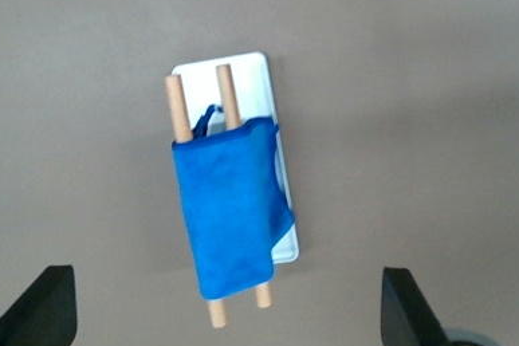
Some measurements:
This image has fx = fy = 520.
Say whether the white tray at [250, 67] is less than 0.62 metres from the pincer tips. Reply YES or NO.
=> YES.
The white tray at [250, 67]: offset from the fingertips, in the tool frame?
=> 0.003 metres left, 0.066 metres up and 0.417 metres forward.
